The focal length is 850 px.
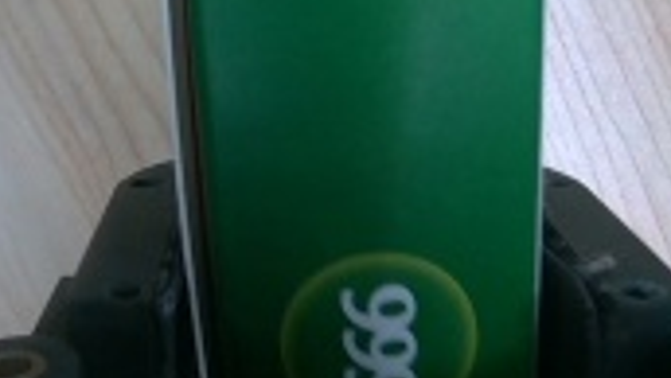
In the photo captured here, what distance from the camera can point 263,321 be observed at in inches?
3.08

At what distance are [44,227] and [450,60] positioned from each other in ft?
0.532

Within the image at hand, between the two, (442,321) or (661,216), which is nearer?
(442,321)

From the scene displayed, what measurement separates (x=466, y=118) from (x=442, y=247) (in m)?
0.012

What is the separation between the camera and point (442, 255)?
7.7 cm

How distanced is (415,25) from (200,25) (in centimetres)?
1.8

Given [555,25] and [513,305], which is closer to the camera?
[513,305]

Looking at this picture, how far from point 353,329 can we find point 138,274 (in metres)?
0.021

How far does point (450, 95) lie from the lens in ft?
0.240

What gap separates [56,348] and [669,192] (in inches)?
7.43

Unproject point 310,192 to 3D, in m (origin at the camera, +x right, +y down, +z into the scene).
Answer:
(-0.002, 0.000, 0.075)

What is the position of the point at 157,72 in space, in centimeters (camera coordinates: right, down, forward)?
(-4.3, -2.8, 20.1)

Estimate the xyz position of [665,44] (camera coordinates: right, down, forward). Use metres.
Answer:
(0.080, -0.035, 0.212)

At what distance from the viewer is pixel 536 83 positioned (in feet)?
0.241

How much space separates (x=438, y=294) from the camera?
0.257 ft

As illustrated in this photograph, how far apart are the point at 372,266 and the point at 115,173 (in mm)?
144

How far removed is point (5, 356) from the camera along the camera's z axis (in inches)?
2.74

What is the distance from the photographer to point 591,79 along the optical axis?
213 mm

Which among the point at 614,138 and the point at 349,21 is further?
the point at 614,138

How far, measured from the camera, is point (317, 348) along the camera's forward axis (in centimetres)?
7.9

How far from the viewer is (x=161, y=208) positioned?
94mm
